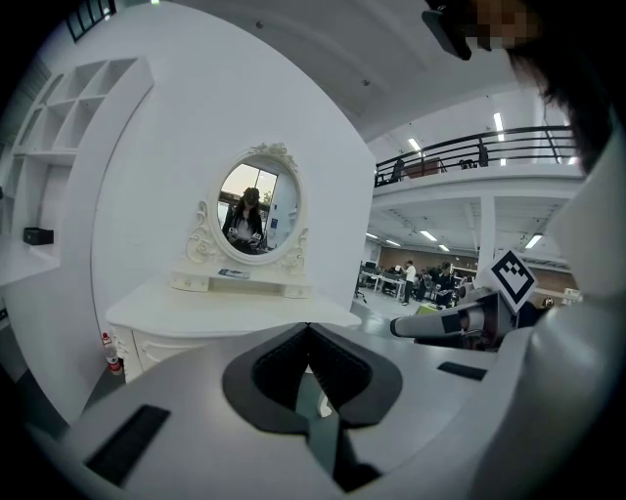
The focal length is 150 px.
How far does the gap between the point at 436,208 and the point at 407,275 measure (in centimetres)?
253.6

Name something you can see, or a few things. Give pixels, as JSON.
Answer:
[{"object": "oval mirror", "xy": [259, 208]}]

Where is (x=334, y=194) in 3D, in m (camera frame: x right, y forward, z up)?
(0.166, 1.012, 0.391)

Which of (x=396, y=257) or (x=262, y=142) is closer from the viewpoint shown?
(x=262, y=142)

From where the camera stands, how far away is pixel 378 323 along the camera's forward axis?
105.24 inches

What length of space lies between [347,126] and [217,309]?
61.89 inches

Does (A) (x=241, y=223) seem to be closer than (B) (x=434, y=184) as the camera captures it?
Yes

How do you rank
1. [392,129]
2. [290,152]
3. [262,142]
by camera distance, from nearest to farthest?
[262,142]
[290,152]
[392,129]

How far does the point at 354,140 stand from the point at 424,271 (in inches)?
210.66

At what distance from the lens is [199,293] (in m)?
0.537

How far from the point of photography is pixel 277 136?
74.5 centimetres

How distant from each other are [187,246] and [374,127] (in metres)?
5.531

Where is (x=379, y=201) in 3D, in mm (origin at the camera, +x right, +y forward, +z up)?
(1746, 3474, 1218)

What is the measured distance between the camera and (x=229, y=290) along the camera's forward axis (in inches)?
25.75

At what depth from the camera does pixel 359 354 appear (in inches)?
2.45

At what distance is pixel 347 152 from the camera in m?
1.055

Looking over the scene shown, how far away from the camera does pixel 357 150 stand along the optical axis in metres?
1.117

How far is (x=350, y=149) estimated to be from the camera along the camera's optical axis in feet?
3.516
